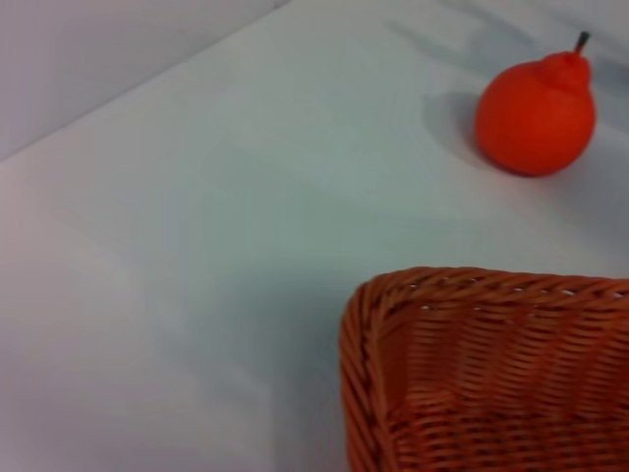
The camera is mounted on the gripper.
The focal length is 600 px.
Along the camera's viewing axis, the point at (557, 58) is 41.9 cm out.
The point at (492, 299) lies at roughly 28.0 cm from the camera.
Of the point at (254, 448) and the point at (192, 213), the one in front from the camera's view is the point at (254, 448).
The distance from the camera to the point at (441, 128) comes out to 48.3 cm.
From the lens, the point at (323, 311) is about 36.1 cm away.
